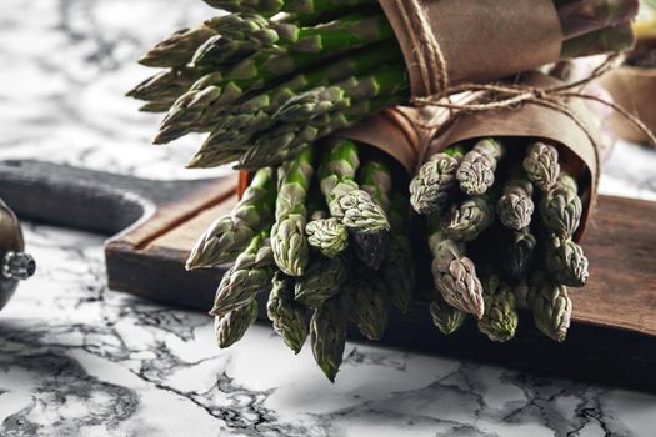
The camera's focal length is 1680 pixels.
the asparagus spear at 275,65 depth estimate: 68.5 centimetres
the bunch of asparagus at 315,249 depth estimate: 63.6 centimetres
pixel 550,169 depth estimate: 66.1 centimetres
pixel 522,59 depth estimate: 72.0 centimetres
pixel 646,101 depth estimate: 90.7 centimetres
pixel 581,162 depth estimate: 69.1 centimetres
